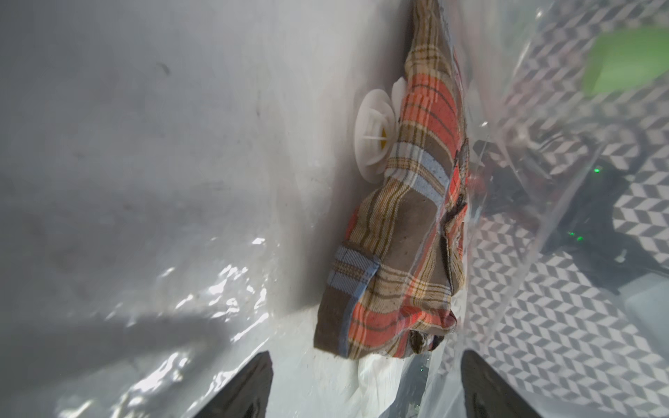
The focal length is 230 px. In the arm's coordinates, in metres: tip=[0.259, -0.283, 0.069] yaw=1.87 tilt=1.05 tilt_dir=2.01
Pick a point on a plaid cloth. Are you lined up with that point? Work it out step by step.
Plaid cloth: at (395, 277)
Spot straight below the gripper: (261, 305)
Offset right in the image ≈ 0.048 m
Offset up in the image ≈ 0.005 m
Image right, in the arm's axes = (cos(yaw), sin(yaw)) = (cos(1.87), sin(1.87)) = (-0.295, 0.956)
Image up, in the arm's axes = (-sin(yaw), cos(yaw)) = (-0.956, -0.295)
Move = offset right × image right + offset up × image up = 0.048 × (-0.295, 0.956) + 0.005 × (-0.956, -0.295) = (-0.019, 0.044) m
Goal = tip + move = (0.259, -0.283) + (-0.019, 0.044) = (0.240, -0.239) m
Distance to move = √((-0.019)² + 0.044²) = 0.048 m
Lined up (within 0.02 m)? 0.048 ≥ 0.02, so no
